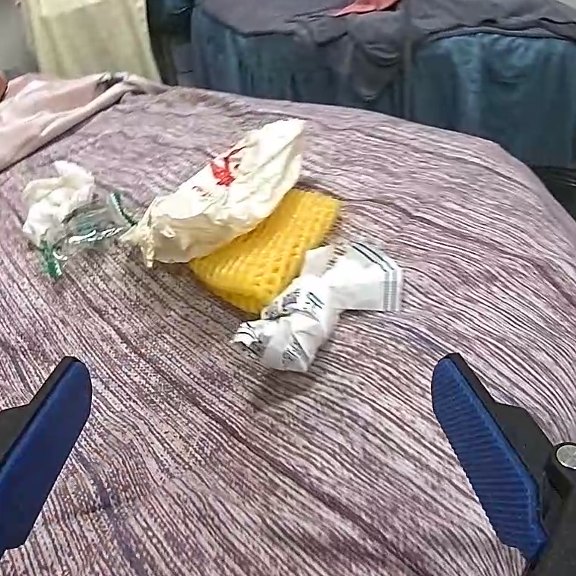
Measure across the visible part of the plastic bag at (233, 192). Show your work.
Physical span ≈ 12.8 cm
Opposite edges: (144, 256), (303, 143)
Span in the image = √((303 − 144)² + (256 − 143)²) = 195 px
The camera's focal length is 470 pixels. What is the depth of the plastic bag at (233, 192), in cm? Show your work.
Depth = focal length × physical span ÷ span in the image = 470 × 12.8 ÷ 195 = 30.9 cm
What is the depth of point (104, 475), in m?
0.199
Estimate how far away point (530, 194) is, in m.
0.285
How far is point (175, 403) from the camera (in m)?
0.258
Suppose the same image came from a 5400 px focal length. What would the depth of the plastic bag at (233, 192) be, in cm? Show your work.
Depth = focal length × physical span ÷ span in the image = 5400 × 12.8 ÷ 195 = 354.5 cm
